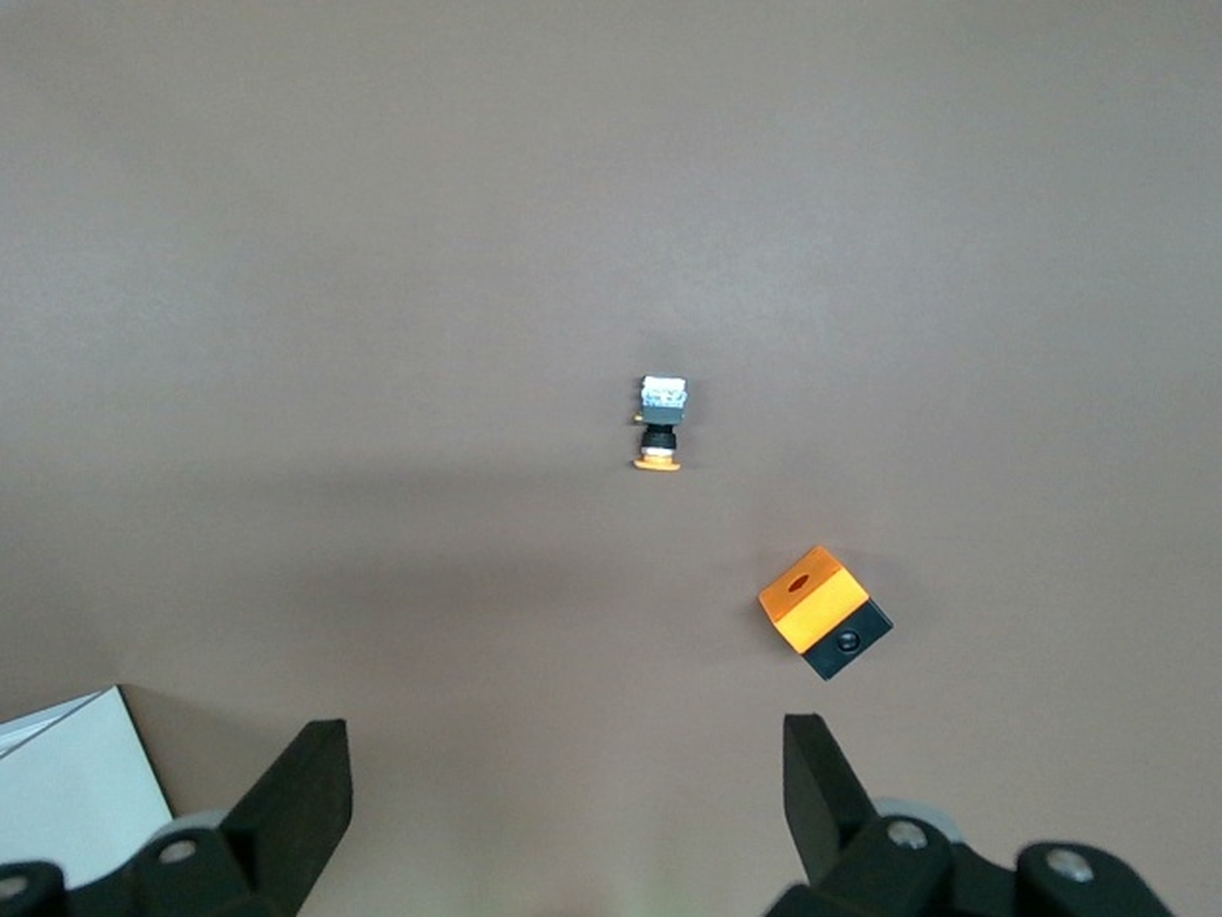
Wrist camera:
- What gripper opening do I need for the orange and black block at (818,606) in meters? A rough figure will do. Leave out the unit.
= 0.07
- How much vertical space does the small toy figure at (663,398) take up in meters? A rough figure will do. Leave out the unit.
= 0.03
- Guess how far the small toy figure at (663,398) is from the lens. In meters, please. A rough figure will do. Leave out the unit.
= 0.61
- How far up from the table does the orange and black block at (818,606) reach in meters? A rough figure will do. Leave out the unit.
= 0.08
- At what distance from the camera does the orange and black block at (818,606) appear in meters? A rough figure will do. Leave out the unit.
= 0.58
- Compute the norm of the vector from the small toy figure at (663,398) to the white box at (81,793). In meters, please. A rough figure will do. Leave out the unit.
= 0.57
